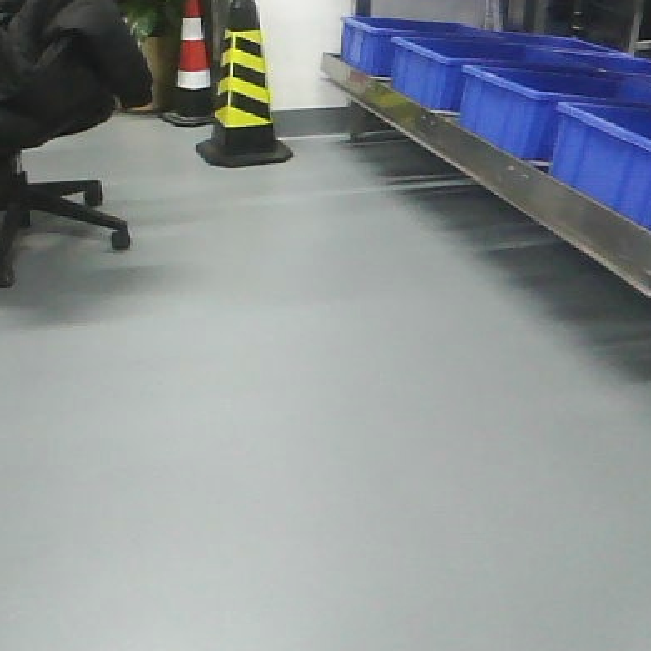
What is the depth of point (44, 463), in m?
1.49
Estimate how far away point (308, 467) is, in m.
1.45
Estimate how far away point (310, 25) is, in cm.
309.5
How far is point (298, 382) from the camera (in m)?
1.74
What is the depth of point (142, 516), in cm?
136.8
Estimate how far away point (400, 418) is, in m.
1.60
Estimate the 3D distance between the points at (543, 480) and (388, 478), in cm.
26.1
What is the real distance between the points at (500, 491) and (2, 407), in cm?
97.1
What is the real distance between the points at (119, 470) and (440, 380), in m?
0.70
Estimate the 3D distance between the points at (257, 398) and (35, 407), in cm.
45.2
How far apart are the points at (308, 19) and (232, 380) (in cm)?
182.4
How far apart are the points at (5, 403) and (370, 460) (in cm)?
74.5
